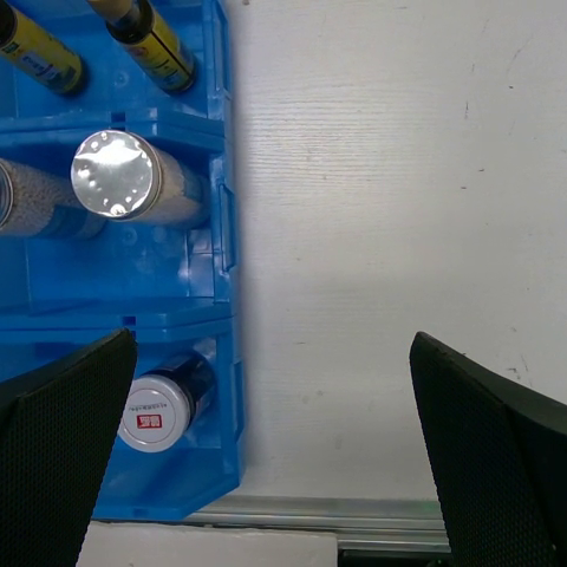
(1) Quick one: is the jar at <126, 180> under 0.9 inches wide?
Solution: no
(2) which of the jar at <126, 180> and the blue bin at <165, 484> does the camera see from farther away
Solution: the blue bin
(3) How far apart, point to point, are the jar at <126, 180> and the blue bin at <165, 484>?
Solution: ~25.4 centimeters
